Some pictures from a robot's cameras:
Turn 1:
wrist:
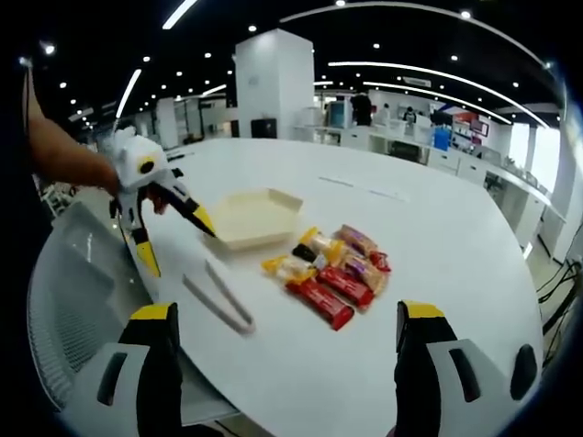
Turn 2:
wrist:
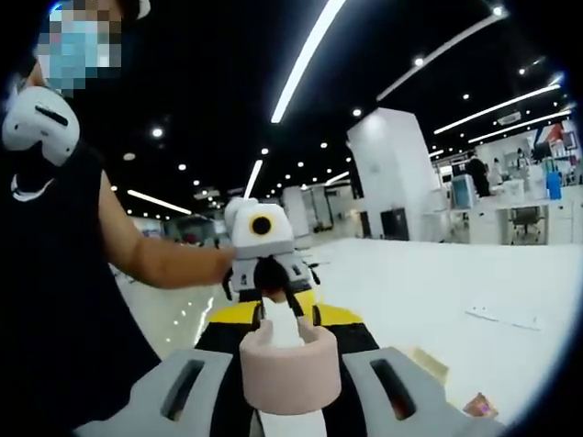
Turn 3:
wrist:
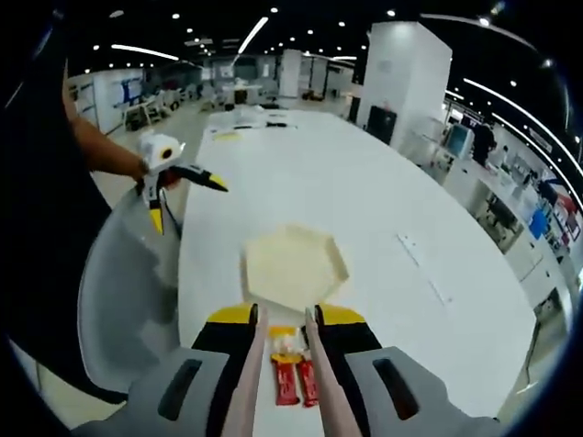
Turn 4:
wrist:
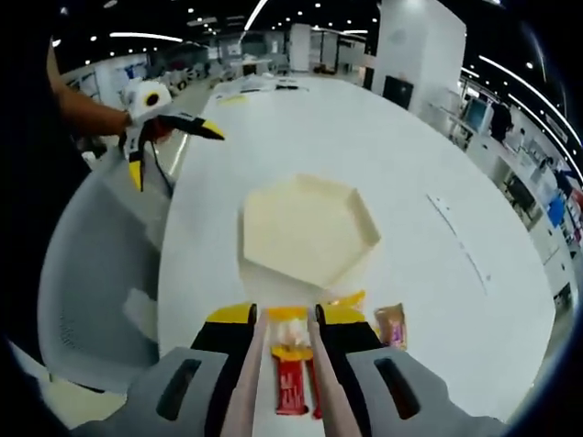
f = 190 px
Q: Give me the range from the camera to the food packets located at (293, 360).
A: 0.17 metres.
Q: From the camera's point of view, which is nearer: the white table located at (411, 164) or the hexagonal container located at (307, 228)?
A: The hexagonal container.
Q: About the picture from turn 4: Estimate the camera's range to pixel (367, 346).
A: 0.06 metres.
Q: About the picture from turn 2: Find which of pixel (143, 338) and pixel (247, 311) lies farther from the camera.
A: Pixel (143, 338).
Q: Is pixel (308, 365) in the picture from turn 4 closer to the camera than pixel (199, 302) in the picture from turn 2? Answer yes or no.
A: Yes.
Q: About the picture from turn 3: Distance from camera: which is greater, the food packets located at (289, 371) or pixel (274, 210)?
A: Pixel (274, 210).
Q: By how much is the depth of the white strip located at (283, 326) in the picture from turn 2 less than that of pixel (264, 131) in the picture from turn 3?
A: 0.49 metres.
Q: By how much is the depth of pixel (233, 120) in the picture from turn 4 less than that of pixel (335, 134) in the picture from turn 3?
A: 0.56 metres.
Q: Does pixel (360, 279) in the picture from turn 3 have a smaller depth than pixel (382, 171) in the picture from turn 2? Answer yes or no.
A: Yes.
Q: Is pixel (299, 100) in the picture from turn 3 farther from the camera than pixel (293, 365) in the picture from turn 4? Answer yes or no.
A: Yes.
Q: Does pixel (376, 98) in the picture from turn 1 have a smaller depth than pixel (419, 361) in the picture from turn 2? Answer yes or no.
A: No.
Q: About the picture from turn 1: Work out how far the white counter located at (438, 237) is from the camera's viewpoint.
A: 0.34 metres.
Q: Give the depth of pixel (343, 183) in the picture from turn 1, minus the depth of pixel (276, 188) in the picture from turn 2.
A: -5.05 metres.
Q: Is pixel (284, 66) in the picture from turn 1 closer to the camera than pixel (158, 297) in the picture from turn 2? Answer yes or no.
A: Yes.
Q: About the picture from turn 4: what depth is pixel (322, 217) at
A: 0.33 metres.
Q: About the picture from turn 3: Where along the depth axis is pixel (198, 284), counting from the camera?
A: 0.35 metres.
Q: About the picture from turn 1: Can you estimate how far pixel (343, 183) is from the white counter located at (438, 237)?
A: 0.34 metres.
